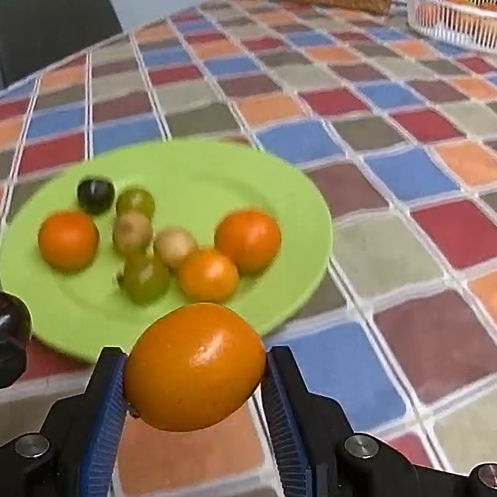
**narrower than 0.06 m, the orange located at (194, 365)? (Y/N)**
Y

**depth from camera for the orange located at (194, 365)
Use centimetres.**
10.7 cm

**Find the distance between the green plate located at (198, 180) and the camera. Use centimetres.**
35.6 cm

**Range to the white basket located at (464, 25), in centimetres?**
63.7 cm

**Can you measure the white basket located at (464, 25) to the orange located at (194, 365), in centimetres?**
80.7 cm

